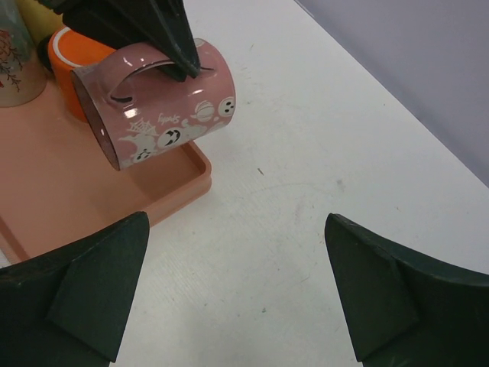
For alignment with the handle, would you move the gripper left or right? Return JSON.
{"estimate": "left"}
Which way must you shift to be aligned with the pink mug at (143, 114): left or right? Return JSON.
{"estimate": "left"}
How far is it, along the gripper's heading, from the fingertips to the orange mug at (72, 50)? (Unit: cm) Roughly is fine. Return JSON.
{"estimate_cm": 23}
how far in front of the tool tip is the handle, along the approach
(Unit: cm) Roughly is fine. Return JSON.
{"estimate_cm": 9}
Before grasping the orange mug at (72, 50), should you move the gripper right? Return JSON.
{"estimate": false}
